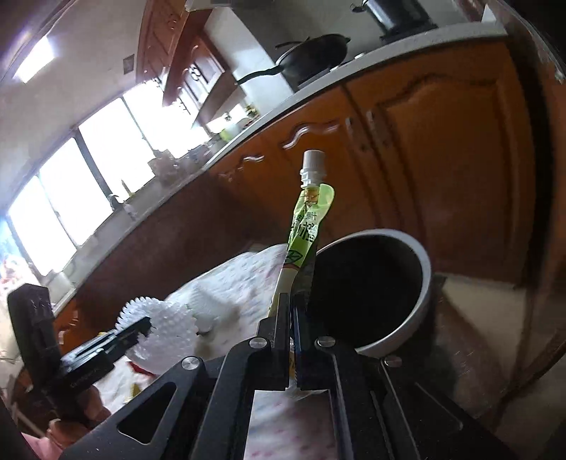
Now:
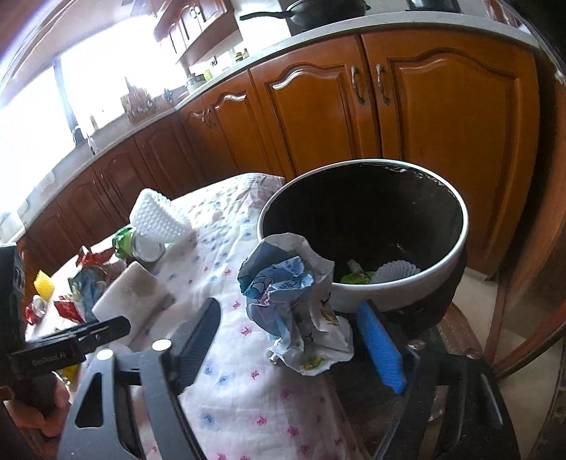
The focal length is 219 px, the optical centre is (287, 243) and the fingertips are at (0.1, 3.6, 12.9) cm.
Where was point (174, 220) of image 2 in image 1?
[221, 300]
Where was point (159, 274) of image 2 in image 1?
[214, 340]
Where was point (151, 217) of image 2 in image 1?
[203, 299]
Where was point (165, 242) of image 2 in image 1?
[215, 316]
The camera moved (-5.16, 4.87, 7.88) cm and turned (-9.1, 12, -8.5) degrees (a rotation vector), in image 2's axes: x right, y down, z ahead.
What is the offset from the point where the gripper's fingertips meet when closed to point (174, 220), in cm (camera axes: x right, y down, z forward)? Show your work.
Same point in image 1: (221, 300)
Lens distortion: too large to triangulate
Estimated depth ≈ 24.2 cm
Right of the camera ≈ -13.8 cm
Down from the camera ≈ -2.7 cm
From the fingertips = (right, down, depth) − fingertips = (-13.8, -2.7, 24.2) − (0.1, 3.6, 12.9) = (-13.9, -6.3, 11.3) cm
Between the fingers? no
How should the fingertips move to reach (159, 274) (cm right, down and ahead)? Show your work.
Same point in image 1: (214, 340)
Lens distortion: too large to triangulate
Estimated depth ≈ 23.2 cm
Right of the camera ≈ -15.6 cm
Down from the camera ≈ 3.8 cm
From the fingertips = (right, down, depth) − fingertips = (-15.6, 3.8, 23.2) − (0.1, 3.6, 12.9) = (-15.7, 0.2, 10.3) cm
Between the fingers? no
